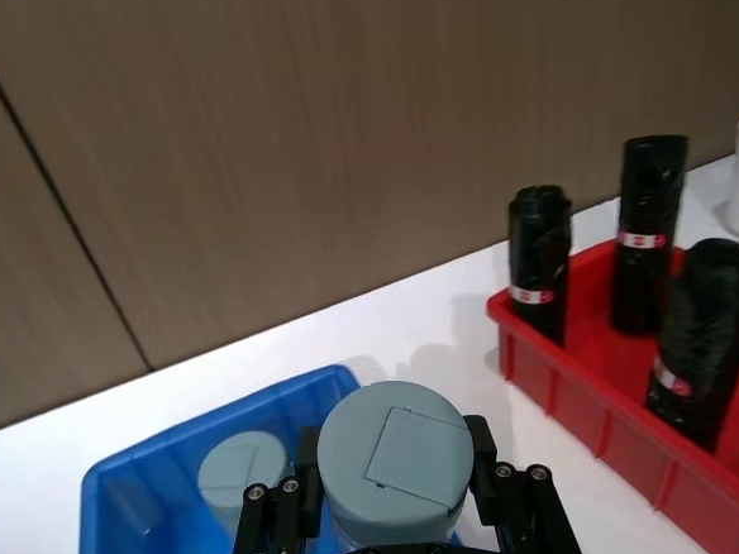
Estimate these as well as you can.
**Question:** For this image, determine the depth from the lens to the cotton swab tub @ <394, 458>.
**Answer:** 16.2 cm.

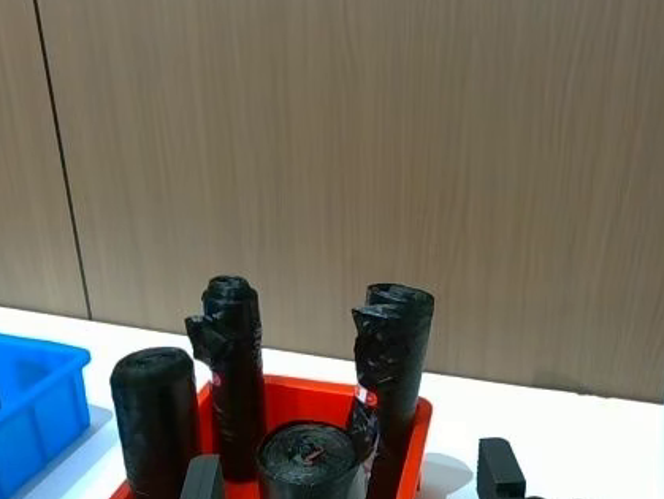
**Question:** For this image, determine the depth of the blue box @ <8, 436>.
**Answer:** 46.2 cm.

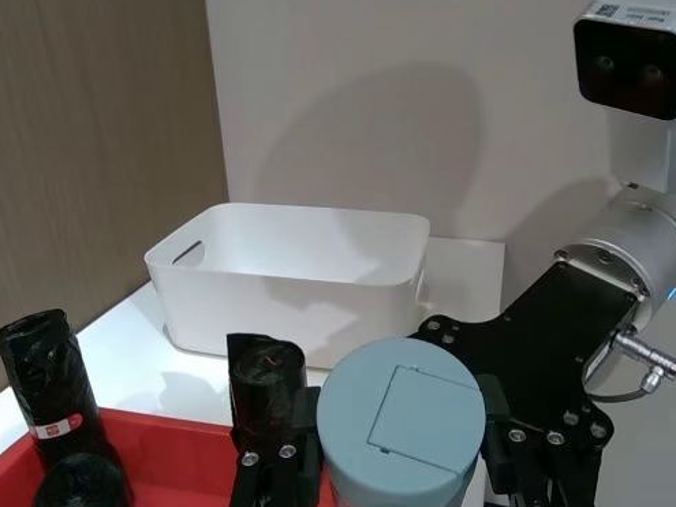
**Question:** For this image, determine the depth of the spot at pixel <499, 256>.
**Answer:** 82.4 cm.

